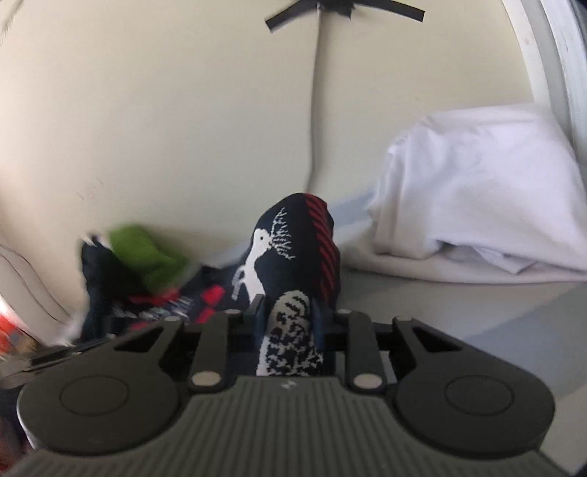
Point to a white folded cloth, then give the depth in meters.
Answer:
(477, 195), 0.168 meters

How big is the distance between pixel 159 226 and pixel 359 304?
11.85 inches

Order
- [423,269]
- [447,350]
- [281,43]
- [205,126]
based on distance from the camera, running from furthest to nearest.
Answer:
1. [205,126]
2. [281,43]
3. [423,269]
4. [447,350]

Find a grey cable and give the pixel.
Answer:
[313,110]

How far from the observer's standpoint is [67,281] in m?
0.490

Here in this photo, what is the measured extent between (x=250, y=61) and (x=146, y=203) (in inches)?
9.38

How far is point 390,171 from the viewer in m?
0.266

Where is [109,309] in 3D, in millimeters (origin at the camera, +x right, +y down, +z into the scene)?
(-246, 116, 315)

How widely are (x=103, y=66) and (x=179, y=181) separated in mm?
194

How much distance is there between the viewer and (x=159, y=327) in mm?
75

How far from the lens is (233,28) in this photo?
219 mm

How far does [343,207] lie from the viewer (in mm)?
304

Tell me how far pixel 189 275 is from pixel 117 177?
18.8cm

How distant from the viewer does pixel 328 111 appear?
0.255m

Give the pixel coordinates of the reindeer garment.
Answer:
(294, 250)

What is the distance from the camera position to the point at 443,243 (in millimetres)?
181

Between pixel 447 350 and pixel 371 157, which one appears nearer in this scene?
pixel 447 350

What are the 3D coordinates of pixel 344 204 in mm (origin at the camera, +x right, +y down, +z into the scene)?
(69, -26, 303)

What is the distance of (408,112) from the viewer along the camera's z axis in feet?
0.775

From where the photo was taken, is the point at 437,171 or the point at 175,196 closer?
the point at 437,171
